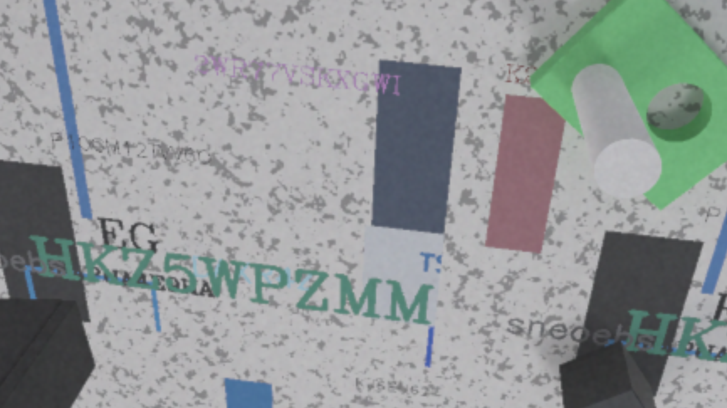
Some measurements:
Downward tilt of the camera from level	59 degrees
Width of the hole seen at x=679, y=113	20 millimeters
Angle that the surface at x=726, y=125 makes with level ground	0 degrees
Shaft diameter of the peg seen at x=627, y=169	15 millimeters
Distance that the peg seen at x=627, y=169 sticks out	58 millimeters
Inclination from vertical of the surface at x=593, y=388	0 degrees
